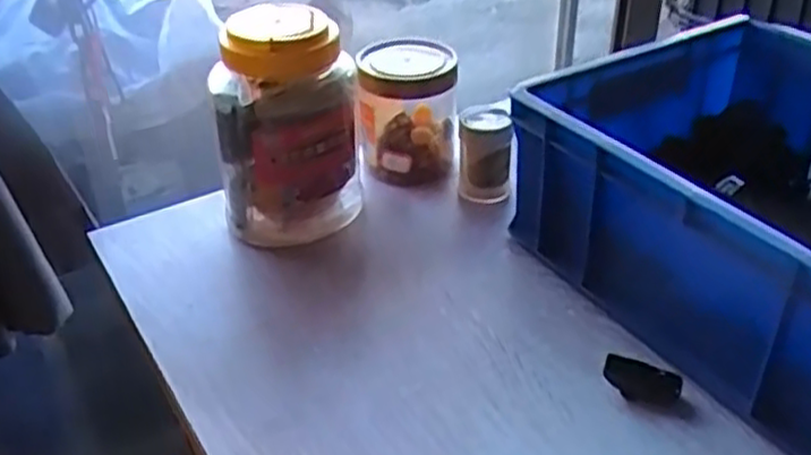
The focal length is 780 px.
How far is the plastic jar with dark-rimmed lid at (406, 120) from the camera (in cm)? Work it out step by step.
Opposite edges: (406, 36), (406, 186)
Physical span ≈ 13.3 cm
Span in pixels = 186 − 36 = 150 px
Depth = focal length × physical span / span in pixels = 780 × 13.3 / 150 = 69.2 cm
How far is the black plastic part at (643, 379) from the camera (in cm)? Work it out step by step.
Opposite edges: (603, 372), (681, 392)
Physical span ≈ 5.0 cm
Span in pixels = √((681 − 603)² + (392 − 372)²) = 81 px
Depth = focal length × physical span / span in pixels = 780 × 5.0 / 81 = 48.1 cm
